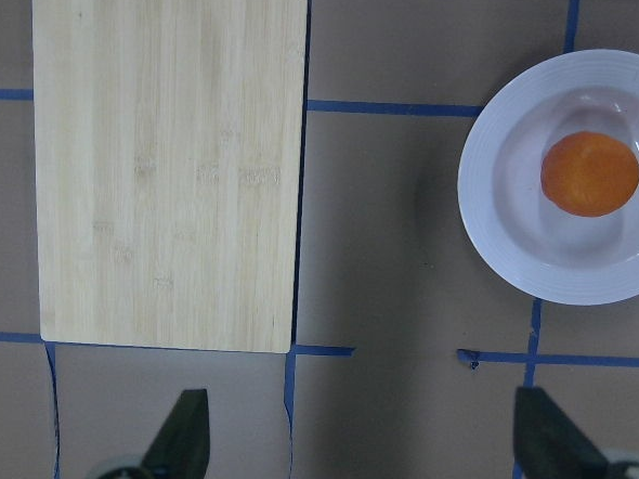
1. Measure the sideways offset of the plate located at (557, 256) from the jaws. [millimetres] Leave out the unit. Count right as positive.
+208
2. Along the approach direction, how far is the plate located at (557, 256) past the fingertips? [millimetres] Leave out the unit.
311
